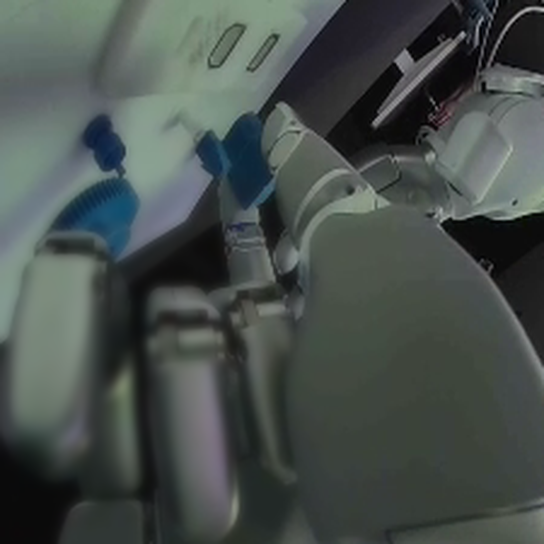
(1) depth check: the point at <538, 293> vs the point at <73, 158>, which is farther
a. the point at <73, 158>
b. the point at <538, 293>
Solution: b
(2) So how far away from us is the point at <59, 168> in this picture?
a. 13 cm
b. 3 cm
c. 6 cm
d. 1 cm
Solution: a
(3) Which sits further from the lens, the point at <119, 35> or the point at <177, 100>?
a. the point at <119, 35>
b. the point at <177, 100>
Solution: b
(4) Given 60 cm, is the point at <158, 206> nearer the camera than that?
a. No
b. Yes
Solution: b
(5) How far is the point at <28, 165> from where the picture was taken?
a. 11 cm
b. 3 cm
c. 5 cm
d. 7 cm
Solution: a
